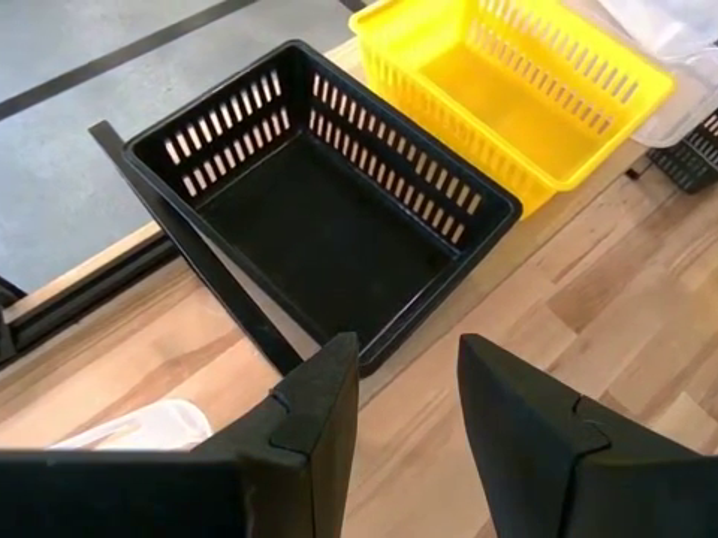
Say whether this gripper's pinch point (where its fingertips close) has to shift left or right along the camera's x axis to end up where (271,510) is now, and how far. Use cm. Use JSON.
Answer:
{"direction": "left", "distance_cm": 2.1}

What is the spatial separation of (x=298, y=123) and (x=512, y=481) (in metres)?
0.259

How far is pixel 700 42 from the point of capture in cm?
25.6

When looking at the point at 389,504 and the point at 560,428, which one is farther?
the point at 389,504

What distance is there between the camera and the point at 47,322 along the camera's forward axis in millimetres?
387

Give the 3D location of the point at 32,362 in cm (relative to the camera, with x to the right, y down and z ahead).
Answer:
(-25.6, 7.3, 38.3)

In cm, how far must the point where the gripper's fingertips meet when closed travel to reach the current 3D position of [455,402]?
29.3

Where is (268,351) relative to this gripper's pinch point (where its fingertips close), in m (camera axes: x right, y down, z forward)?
(-0.052, 0.016, 0.101)

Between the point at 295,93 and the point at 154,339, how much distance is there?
0.768 feet

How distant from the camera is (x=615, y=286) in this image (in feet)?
1.425

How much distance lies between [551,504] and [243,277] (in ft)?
0.614

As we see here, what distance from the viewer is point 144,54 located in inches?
69.87

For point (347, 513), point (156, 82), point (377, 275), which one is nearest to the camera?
point (377, 275)

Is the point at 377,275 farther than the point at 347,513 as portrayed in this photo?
No

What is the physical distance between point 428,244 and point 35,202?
158.8 cm

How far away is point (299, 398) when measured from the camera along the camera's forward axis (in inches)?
2.88

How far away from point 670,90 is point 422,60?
0.163 m

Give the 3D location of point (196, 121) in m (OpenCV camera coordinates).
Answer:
(-0.083, -0.076, 0.251)

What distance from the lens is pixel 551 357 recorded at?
401 millimetres

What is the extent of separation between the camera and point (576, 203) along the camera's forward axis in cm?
29.2

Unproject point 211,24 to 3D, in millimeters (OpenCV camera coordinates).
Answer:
(-560, -932, 1857)

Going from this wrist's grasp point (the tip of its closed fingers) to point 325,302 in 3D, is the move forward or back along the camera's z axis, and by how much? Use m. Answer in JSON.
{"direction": "forward", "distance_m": 0.149}

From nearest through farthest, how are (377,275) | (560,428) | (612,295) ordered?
(560,428) < (377,275) < (612,295)

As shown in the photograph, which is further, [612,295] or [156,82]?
[156,82]

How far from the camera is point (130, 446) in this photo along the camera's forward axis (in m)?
0.357

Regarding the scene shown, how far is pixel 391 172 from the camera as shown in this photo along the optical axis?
26.9 centimetres

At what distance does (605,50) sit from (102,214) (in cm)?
149.3
